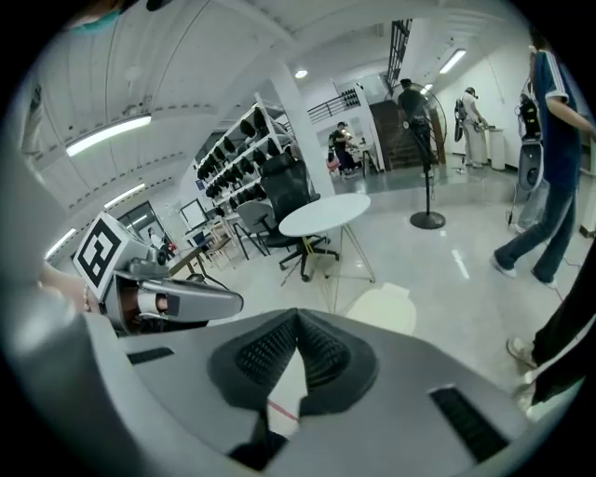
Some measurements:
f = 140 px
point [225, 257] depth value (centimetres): 252
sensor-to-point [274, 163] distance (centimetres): 131
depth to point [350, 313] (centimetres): 45
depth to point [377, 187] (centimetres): 200
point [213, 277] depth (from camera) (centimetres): 200
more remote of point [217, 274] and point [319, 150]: point [217, 274]
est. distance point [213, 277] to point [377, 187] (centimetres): 298
